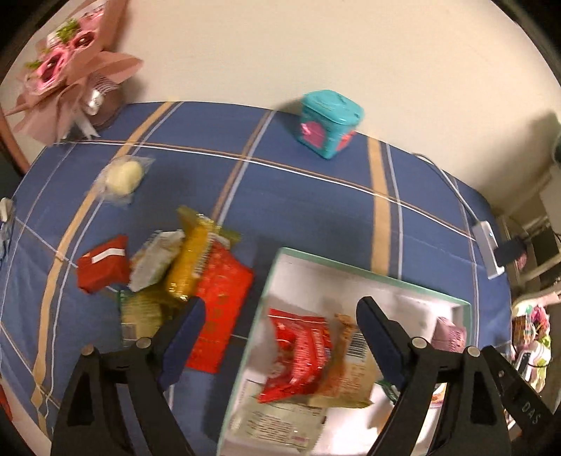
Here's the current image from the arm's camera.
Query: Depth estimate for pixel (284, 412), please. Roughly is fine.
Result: approx. 15 centimetres
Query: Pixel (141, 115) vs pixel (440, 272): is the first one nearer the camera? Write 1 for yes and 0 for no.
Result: 0
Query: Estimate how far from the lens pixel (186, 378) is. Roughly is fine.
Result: approx. 17 centimetres
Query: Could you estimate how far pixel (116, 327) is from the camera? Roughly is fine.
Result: approx. 18 centimetres
